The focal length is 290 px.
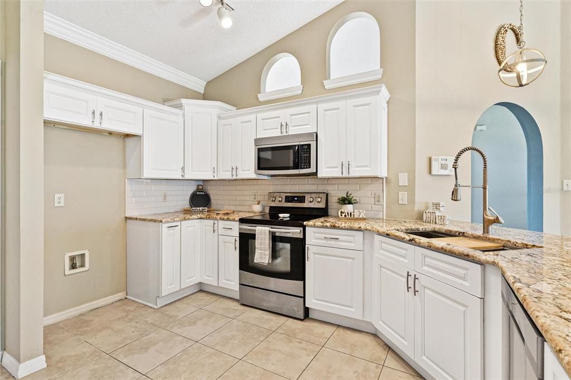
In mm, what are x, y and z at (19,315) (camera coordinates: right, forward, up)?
(-1819, 1964, -857)

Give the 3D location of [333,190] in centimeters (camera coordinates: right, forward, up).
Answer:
(55, 329, -1)

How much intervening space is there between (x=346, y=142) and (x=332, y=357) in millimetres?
1917

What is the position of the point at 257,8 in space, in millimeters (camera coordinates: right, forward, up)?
(-300, 3064, 1932)

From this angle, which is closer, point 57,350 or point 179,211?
point 57,350

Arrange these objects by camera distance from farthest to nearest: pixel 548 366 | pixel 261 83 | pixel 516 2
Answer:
pixel 261 83, pixel 516 2, pixel 548 366

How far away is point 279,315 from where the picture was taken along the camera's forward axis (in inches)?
114

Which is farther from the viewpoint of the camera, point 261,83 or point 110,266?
point 261,83

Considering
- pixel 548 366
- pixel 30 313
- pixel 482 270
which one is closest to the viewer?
pixel 548 366

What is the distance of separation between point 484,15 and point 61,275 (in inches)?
189

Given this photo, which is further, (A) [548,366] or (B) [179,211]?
(B) [179,211]

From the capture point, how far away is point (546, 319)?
28.7 inches

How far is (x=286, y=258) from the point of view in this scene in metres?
2.85

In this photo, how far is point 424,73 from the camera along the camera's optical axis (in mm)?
2906

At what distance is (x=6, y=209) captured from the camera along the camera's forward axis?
207 centimetres

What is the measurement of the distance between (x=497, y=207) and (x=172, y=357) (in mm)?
4560

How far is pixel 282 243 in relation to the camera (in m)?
2.86

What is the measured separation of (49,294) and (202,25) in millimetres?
3110

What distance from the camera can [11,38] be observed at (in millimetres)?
2064

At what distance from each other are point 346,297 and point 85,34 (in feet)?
11.8

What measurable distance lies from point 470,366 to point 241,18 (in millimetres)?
3572

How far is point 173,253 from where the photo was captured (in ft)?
10.3

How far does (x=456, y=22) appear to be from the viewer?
282 centimetres
